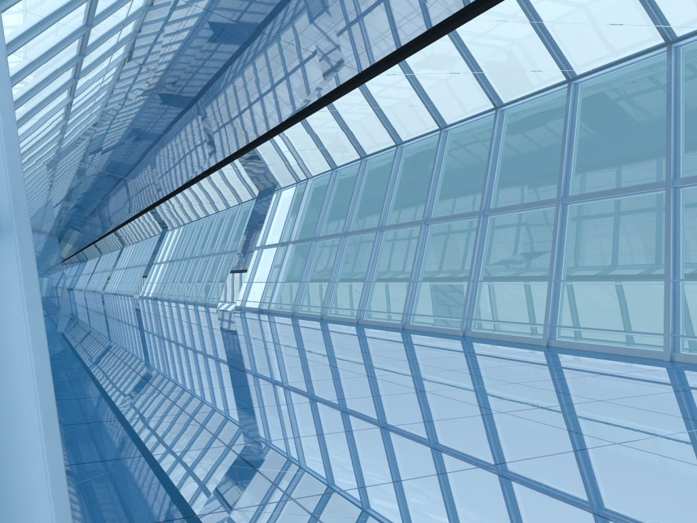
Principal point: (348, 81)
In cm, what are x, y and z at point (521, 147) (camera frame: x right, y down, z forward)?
(1473, 558, 4900)

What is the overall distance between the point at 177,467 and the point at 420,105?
8.14m

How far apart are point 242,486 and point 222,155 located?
34.7ft

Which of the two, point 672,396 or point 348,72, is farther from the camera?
point 348,72

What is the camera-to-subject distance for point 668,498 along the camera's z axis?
248cm

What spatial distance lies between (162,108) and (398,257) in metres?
31.6

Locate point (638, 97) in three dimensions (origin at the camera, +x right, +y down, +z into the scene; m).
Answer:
(26.92, 1.48, 53.57)

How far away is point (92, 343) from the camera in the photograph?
28.8 feet

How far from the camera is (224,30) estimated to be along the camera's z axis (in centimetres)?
737

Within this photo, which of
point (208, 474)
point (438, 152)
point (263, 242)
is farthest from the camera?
point (263, 242)

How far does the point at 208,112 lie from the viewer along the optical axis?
10402 millimetres

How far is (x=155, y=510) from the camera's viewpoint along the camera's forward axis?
2.32 m

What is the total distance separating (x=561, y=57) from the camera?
874 centimetres

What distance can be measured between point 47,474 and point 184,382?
5159 mm

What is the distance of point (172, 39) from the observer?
25.8 ft

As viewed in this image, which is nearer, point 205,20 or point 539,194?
point 205,20

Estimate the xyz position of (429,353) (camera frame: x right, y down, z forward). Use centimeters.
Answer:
(109, 364, 774)

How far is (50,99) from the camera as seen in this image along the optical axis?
11.4 metres

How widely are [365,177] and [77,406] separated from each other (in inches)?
1509

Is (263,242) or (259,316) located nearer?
(259,316)

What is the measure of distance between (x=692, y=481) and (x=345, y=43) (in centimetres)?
526

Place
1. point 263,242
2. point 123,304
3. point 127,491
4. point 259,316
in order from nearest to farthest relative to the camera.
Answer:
point 127,491 < point 259,316 < point 263,242 < point 123,304

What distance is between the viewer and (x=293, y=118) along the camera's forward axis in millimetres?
10447
